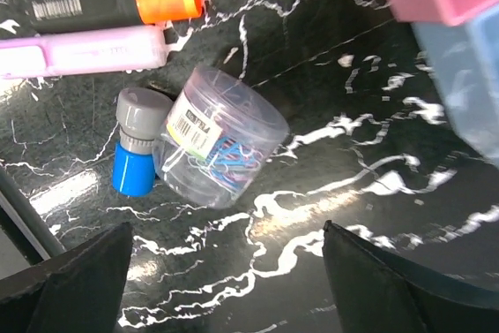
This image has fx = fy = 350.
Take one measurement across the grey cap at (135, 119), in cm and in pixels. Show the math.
Real span ≈ 3.9 cm
Opposite edges: (123, 147), (150, 89)
Apparent span = √((150 - 123)² + (147 - 89)²) = 64 px
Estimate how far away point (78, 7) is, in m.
0.19
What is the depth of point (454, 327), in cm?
6.2
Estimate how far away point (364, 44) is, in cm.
18.5
